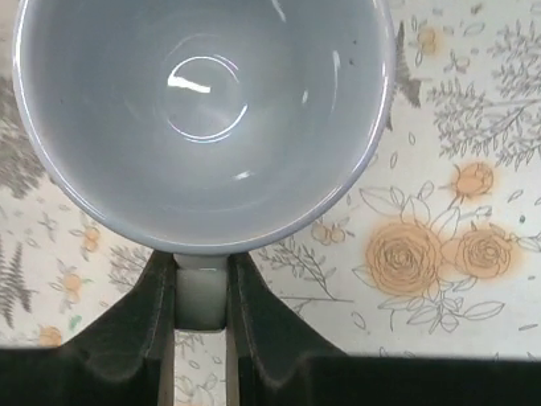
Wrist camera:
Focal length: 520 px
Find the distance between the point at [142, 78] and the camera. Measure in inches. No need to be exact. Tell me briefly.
Approximately 6 in.
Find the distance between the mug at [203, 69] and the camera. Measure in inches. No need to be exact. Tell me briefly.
Approximately 6 in.
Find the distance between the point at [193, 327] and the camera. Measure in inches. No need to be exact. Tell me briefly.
Approximately 5 in.
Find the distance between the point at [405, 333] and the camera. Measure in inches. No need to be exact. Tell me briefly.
Approximately 12 in.
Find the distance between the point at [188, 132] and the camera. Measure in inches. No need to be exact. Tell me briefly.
Approximately 6 in.
